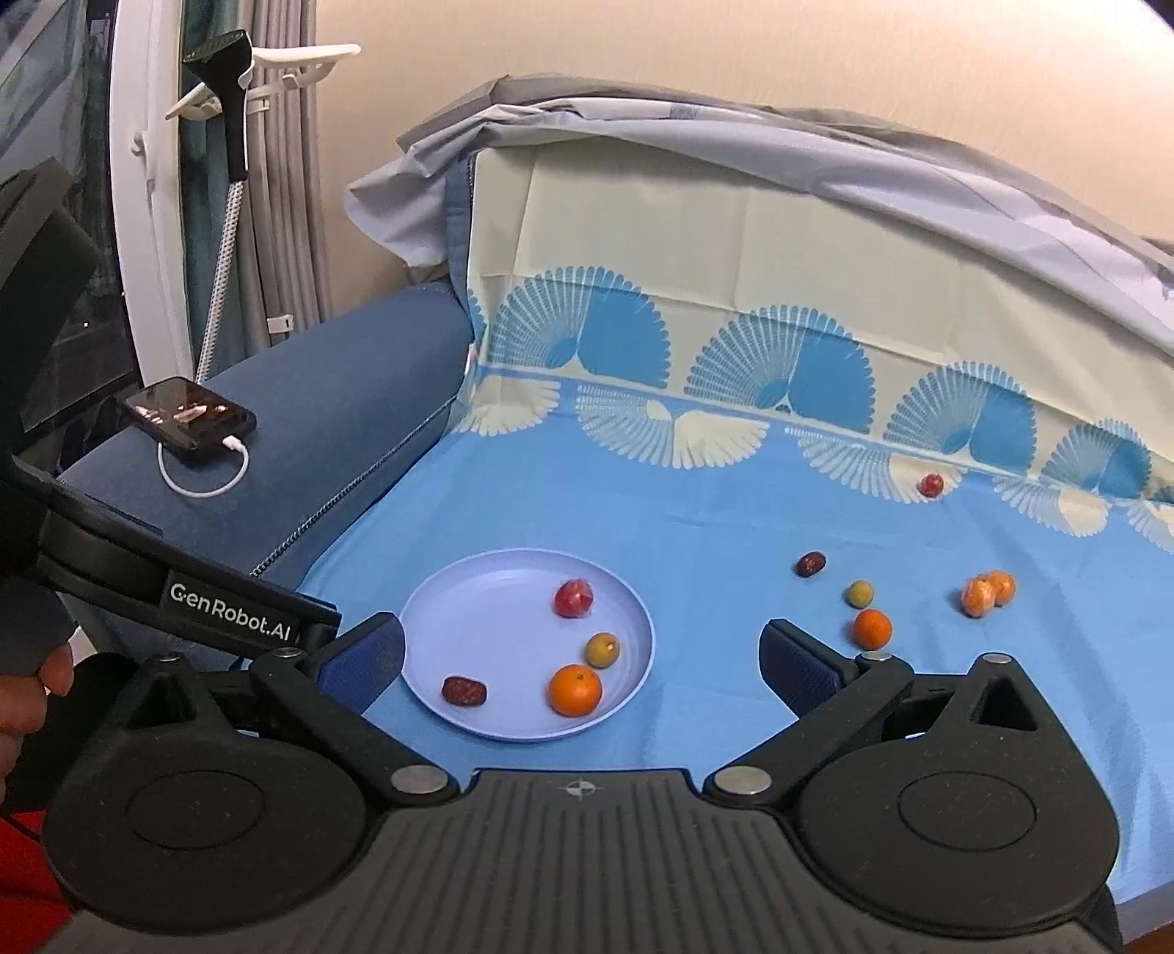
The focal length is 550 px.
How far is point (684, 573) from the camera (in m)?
0.505
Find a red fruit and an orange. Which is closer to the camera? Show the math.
Red fruit: pixel (572, 601), depth ≈ 43.9 cm
Orange: pixel (577, 690), depth ≈ 35.8 cm
Depths: 35.8 < 43.9
Answer: orange
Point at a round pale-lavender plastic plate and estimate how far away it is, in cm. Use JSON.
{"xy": [483, 621], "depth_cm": 43.7}
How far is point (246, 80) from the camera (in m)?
0.531
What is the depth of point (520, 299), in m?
0.749
